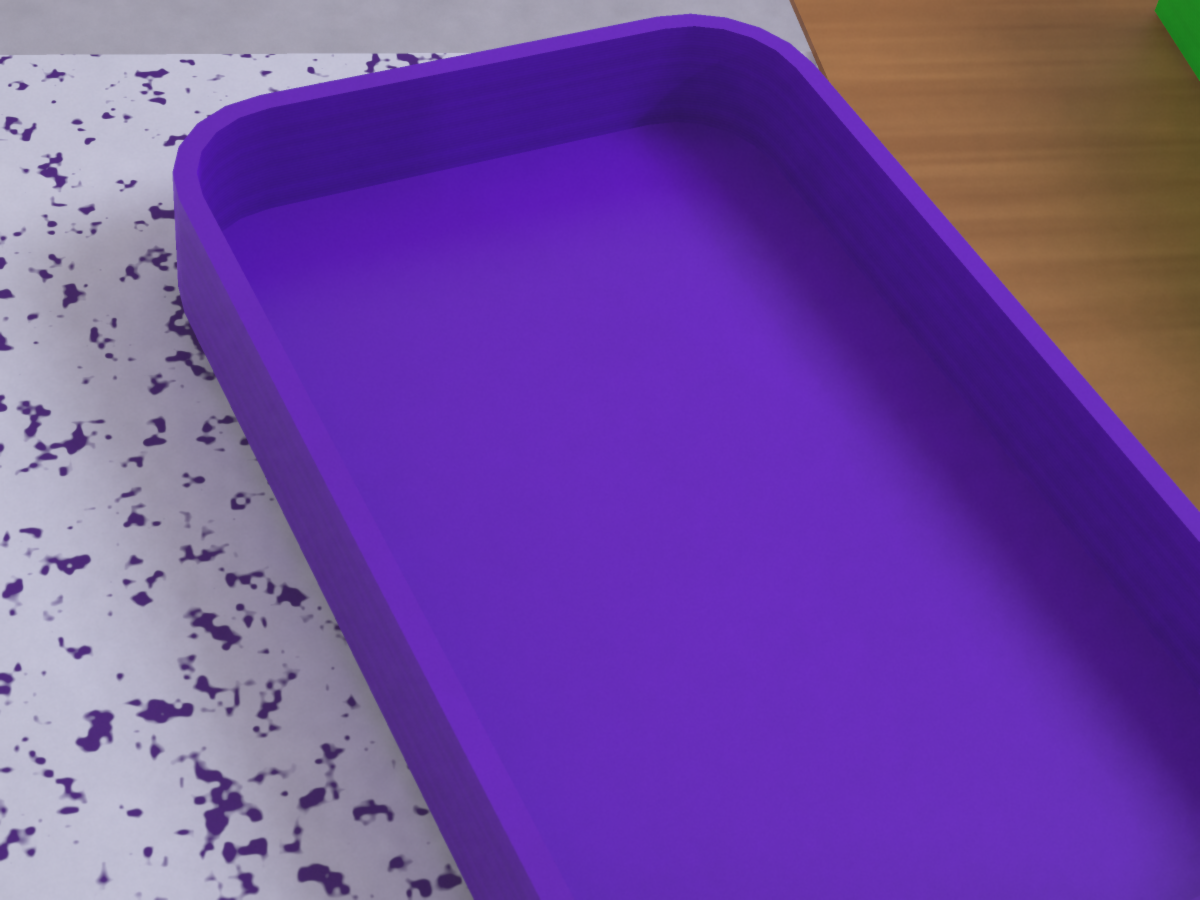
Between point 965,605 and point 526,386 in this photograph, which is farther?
point 526,386

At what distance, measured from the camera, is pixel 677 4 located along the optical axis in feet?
4.932

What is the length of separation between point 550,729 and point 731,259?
0.374 feet

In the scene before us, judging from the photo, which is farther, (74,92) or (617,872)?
(74,92)

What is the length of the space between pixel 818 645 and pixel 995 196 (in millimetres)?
128

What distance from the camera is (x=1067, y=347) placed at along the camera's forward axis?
0.370 metres

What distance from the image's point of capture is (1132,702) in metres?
0.311

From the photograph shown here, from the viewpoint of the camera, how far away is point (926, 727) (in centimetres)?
30.3

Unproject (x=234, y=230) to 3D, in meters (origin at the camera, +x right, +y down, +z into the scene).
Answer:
(-0.067, -0.040, 0.359)

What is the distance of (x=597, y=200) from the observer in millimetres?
377

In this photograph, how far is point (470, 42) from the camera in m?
1.439

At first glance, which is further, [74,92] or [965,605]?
[74,92]

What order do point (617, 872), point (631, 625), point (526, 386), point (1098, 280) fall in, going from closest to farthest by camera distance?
point (617, 872) < point (631, 625) < point (526, 386) < point (1098, 280)

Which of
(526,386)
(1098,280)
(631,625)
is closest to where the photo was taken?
(631,625)

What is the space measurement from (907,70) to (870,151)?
0.234 ft

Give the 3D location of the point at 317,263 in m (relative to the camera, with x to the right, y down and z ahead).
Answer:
(-0.051, -0.034, 0.356)

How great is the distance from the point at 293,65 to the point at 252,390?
11.0cm

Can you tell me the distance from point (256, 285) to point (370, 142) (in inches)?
1.43

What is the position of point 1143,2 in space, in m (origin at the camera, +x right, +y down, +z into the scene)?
(0.126, -0.103, 0.453)

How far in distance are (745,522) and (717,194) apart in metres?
0.084

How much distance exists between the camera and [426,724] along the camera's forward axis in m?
0.275

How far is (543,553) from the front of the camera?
1.039ft

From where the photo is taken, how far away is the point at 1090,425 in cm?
32.1
